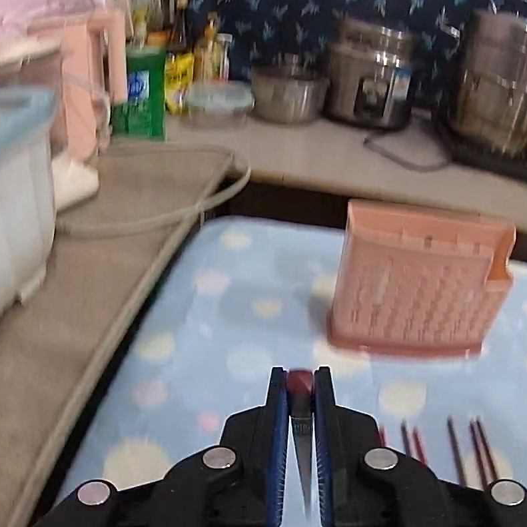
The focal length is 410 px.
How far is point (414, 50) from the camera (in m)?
0.861
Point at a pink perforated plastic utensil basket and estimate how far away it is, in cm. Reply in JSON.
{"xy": [423, 282], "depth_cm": 38.0}
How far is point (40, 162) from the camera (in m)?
0.292
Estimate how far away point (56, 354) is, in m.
0.303
